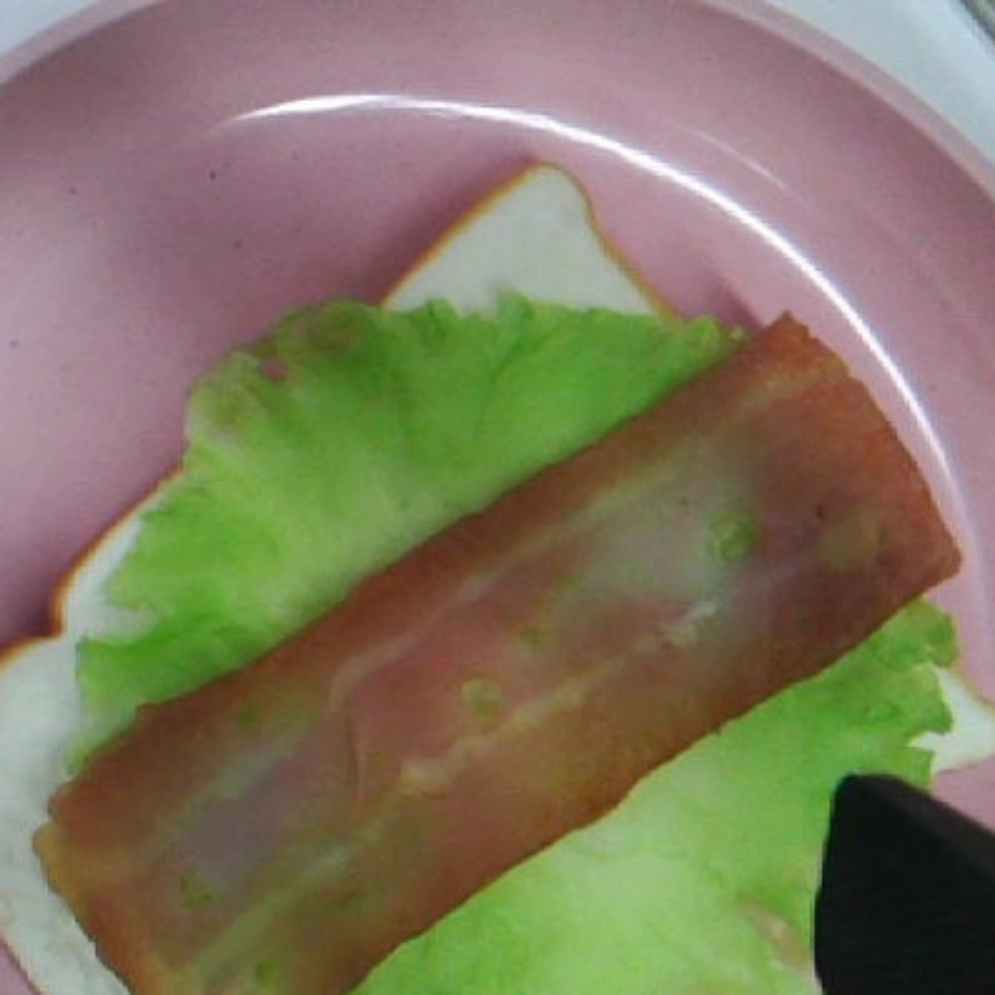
If this photo were printed on thin paper and viewed from the printed side, on which side would the bacon strip be: left or right? Return JSON. Answer: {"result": "left"}
Compared with panning left, does panning the camera right carry less or more chance of the bacon strip blocking the middle of the view? Return JSON. Answer: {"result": "less"}
